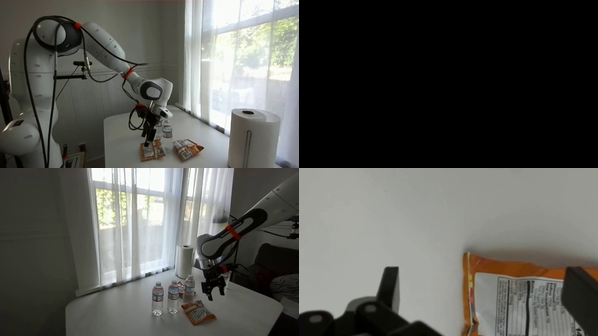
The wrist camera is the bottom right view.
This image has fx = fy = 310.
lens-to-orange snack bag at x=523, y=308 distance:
256 mm.
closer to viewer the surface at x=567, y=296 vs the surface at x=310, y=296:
The surface at x=567, y=296.
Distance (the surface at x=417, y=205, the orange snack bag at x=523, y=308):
132 mm.
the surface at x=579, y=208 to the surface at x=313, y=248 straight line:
251 mm.
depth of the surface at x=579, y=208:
288 mm.
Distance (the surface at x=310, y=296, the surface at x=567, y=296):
226 mm.
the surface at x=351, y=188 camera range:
287 mm.
